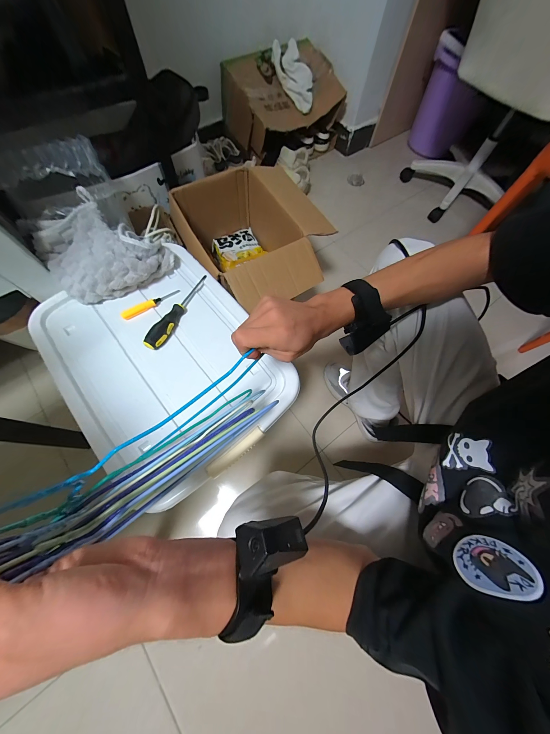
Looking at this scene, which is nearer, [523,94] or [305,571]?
[305,571]

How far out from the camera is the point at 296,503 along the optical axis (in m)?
0.365

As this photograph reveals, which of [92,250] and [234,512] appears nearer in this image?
[234,512]

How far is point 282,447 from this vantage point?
0.734 m

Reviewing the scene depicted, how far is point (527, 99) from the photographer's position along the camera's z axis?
28.43 inches

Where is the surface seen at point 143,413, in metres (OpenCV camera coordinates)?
(-0.236, 0.083, 0.427)

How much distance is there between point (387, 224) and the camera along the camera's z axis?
1123mm

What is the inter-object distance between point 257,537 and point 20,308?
84.4 centimetres

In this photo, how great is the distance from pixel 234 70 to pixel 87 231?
1.141 m

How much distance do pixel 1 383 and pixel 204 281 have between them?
0.815m

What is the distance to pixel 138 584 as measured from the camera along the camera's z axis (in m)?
0.146

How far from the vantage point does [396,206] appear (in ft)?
3.790

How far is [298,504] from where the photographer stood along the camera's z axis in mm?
363

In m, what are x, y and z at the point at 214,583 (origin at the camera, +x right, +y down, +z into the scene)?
(-0.044, 0.158, 0.174)

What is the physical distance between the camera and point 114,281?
0.486 m

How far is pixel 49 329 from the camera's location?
0.485 metres

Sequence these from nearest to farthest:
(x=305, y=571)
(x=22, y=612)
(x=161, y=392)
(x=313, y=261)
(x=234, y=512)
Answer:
(x=22, y=612)
(x=305, y=571)
(x=234, y=512)
(x=161, y=392)
(x=313, y=261)

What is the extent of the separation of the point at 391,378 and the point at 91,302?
0.667 meters

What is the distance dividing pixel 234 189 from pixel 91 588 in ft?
2.891

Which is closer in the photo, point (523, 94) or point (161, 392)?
point (161, 392)

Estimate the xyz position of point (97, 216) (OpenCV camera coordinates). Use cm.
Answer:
(-38.1, -32.3, 51.1)

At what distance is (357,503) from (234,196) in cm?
85.7

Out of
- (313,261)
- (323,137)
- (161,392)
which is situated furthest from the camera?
(323,137)
